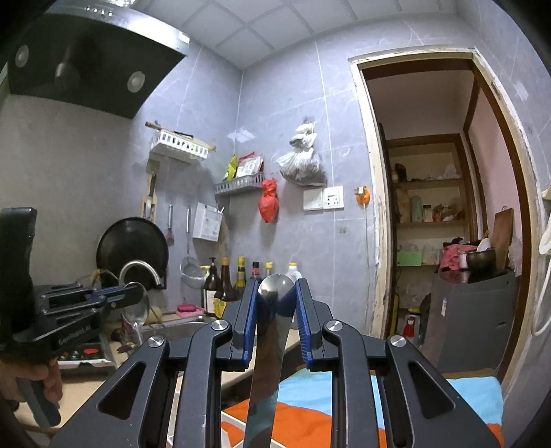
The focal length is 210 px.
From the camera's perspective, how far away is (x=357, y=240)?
2.417ft

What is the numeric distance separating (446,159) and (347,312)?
1887 millimetres

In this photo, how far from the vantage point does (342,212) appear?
0.78m

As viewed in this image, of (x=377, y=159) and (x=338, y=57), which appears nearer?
(x=377, y=159)

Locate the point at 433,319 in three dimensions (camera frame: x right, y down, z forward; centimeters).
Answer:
(103.3, 57.8, 98.4)

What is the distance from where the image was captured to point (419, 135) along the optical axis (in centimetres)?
155.5

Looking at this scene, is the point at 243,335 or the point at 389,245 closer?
the point at 243,335

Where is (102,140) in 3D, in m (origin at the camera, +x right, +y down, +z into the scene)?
(-0.675, -0.354, 0.576)

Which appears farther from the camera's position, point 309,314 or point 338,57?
point 338,57

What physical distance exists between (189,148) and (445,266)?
1.87 meters

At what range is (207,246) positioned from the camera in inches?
39.38

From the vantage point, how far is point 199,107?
3.176 feet

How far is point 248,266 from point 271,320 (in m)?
0.93

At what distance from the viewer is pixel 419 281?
1.54 m

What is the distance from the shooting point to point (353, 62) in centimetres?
75.9

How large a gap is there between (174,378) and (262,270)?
0.91m

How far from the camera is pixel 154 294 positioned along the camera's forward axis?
2.495ft
